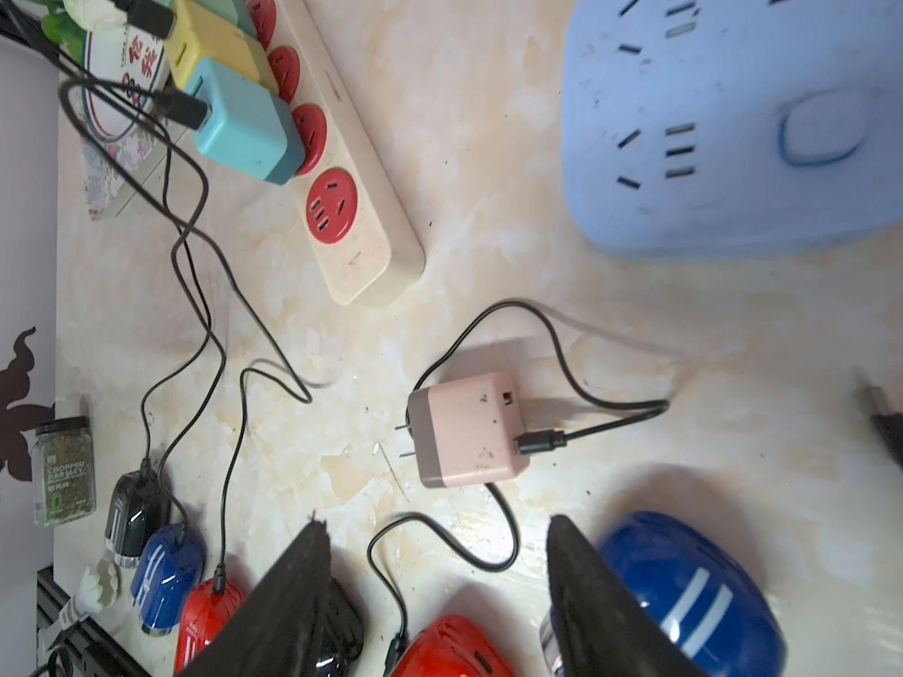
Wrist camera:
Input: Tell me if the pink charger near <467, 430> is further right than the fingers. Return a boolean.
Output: true
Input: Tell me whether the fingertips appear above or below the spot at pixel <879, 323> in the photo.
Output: below
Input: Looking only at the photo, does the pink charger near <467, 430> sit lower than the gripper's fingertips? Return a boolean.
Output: false
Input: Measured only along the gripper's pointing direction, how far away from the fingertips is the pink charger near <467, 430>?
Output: about 6.2 cm
